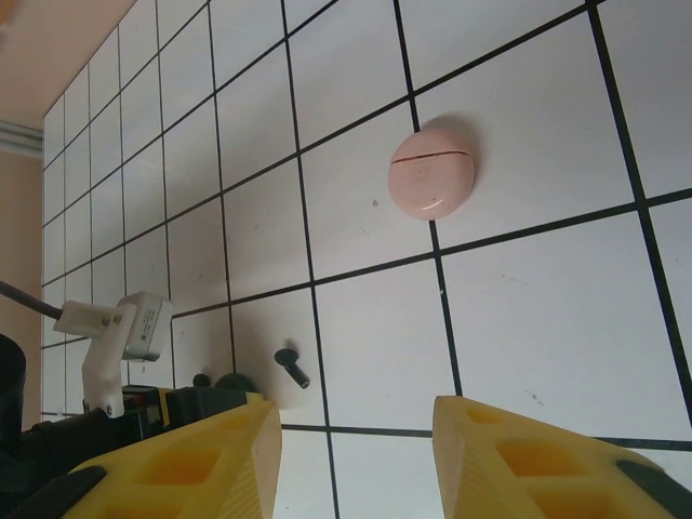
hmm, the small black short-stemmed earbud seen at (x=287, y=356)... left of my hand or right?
left

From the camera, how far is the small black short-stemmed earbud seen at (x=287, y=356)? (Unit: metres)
0.308

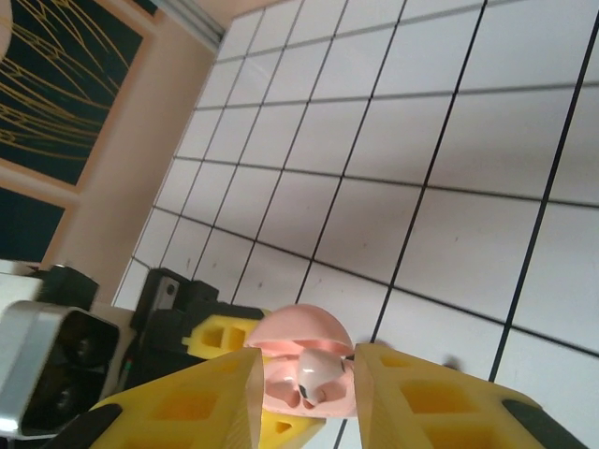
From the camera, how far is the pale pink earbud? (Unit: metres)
0.125

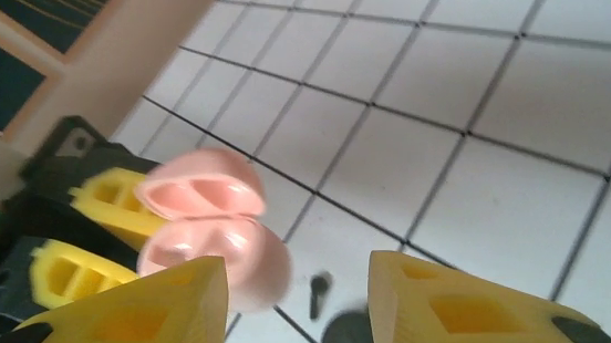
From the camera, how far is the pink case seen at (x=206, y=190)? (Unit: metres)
0.128

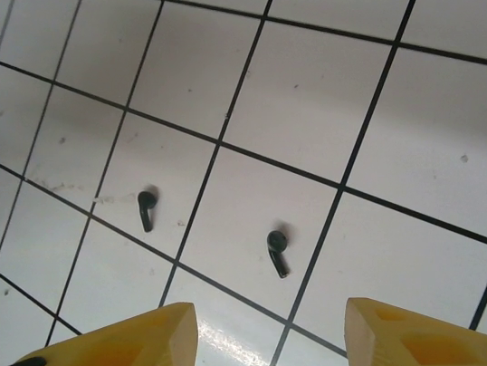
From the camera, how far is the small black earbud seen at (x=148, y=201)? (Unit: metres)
0.288

